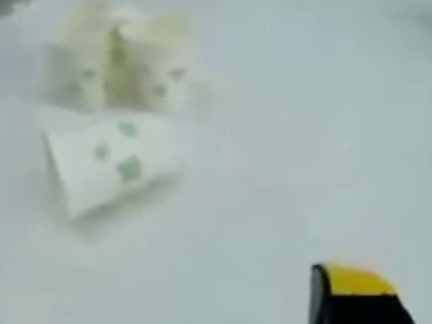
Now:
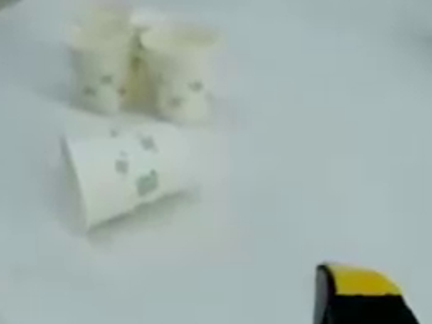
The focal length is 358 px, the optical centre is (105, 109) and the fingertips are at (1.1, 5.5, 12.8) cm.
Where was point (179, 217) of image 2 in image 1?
[165, 205]
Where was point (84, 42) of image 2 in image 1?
[64, 39]
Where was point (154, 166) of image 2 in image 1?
[137, 154]
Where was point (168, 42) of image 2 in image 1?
[147, 33]
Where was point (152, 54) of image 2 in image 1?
[131, 45]
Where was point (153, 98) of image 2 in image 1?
[136, 89]
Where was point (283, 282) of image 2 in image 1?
[272, 265]
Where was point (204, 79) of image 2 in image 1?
[186, 69]
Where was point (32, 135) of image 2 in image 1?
[19, 137]
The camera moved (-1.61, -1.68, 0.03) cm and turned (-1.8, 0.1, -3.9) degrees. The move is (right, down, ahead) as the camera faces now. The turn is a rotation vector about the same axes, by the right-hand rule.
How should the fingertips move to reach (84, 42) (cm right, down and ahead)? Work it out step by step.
Same point in image 1: (64, 39)
Lens distortion: small
Corrected for the turn = (64, 39) rotated by (1.8, -0.1, 3.9) degrees = (68, 25)
Disparity in y = 25 - 42 = -17 px
Pixels from centre = 25 - 109 = -84 px
Depth = (focal length * move down - pixels from centre * move ahead) / disparity = (358 * (-1.68) - (-84) * 0.03) / (-17) = (-601.44 - (-2.52)) / (-17) = -598.92 / (-17) = 35.2 cm
Right of the camera = (x - centre x) * depth / focal length = (84 - 105) * 35.2 / 358 = -2.1 cm
Down from the camera = (y - centre y) * depth / focal length = (42 - 109) * 35.2 / 358 = -6.6 cm
From the fingertips = (right, down, depth) - fingertips = (-2.1, -6.6, 35.2) - (1.1, 5.5, 12.8) = (-3.2, -12.1, 22.4) cm
Is that point where the fingertips would close? no
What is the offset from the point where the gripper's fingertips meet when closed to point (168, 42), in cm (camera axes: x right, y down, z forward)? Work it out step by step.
Same point in image 1: (147, 33)
Lens distortion: small
Corrected for the turn = (147, 33) rotated by (1.8, -0.1, 3.9) degrees = (152, 24)
Disparity in y = 24 - 42 = -18 px
Pixels from centre = 24 - 109 = -85 px
Depth = (focal length * move down - pixels from centre * move ahead) / disparity = (358 * (-1.68) - (-85) * 0.03) / (-18) = (-601.44 - (-2.55)) / (-18) = -598.89 / (-18) = 33.3 cm
Right of the camera ≈ 6.1 cm
Down from the camera ≈ -6.3 cm
From the fingertips = (right, down, depth) - fingertips = (6.1, -6.3, 33.3) - (1.1, 5.5, 12.8) = (5.0, -11.8, 20.5) cm
Is that point where the fingertips would close? no
